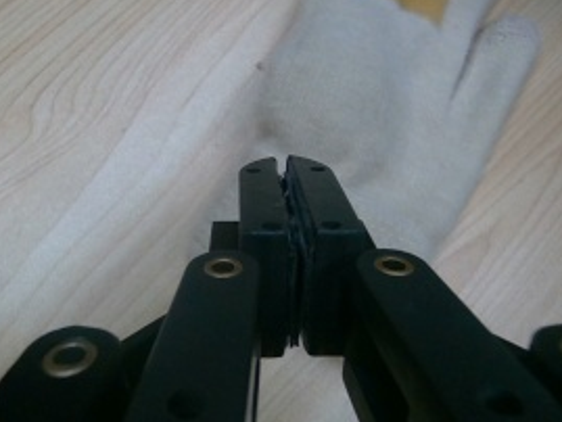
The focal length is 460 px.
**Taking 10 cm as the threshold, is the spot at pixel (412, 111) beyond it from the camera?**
Yes.

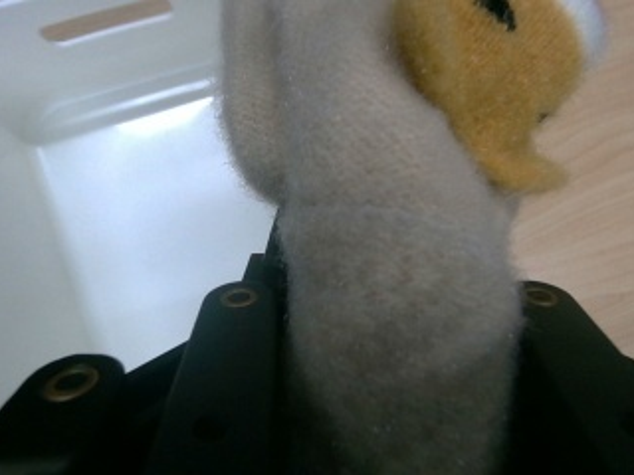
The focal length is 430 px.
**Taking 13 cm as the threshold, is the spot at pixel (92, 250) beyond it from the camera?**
Yes.

